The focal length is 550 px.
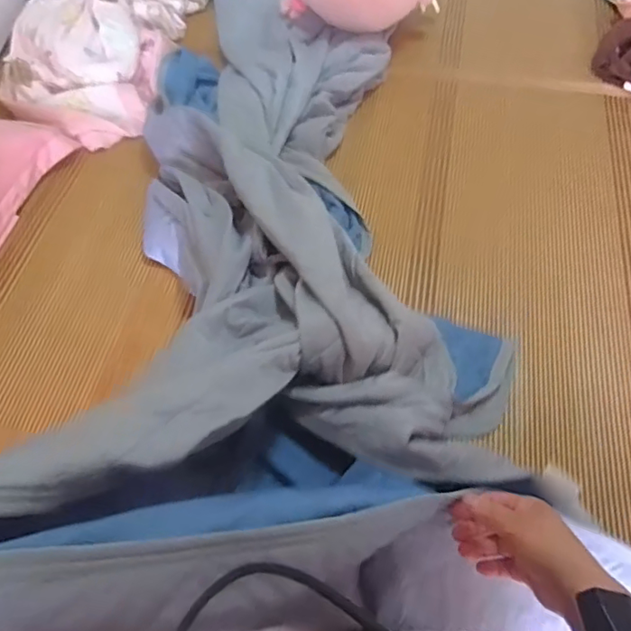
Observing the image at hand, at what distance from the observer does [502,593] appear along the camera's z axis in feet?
1.853

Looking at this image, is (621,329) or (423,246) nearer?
(621,329)

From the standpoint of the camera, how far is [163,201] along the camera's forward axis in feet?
2.774

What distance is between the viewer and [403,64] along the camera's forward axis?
109.2cm

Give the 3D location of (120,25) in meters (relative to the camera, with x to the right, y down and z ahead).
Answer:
(-0.381, -0.566, 1.052)

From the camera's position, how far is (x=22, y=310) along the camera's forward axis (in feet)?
2.707

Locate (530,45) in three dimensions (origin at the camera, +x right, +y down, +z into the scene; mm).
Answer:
(443, -559, 1134)

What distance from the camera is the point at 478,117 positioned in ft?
3.394

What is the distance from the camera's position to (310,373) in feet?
2.241

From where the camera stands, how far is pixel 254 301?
728 mm

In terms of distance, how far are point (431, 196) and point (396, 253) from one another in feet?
0.457

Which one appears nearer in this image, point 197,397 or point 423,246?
point 197,397

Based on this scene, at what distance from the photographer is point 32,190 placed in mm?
938

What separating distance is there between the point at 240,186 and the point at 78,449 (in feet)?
1.621

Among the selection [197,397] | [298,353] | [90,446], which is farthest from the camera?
[298,353]

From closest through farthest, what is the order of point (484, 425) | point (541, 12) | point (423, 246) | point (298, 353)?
point (298, 353)
point (484, 425)
point (423, 246)
point (541, 12)

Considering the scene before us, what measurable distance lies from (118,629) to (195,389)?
0.225 m

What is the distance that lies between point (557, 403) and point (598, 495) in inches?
4.87

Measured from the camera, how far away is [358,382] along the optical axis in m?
0.674

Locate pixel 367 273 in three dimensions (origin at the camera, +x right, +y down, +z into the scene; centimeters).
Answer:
(7.3, -6.1, 77.8)

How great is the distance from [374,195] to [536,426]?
1.472ft

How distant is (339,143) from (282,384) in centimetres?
54.4

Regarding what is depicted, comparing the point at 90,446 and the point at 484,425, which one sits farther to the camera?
the point at 484,425
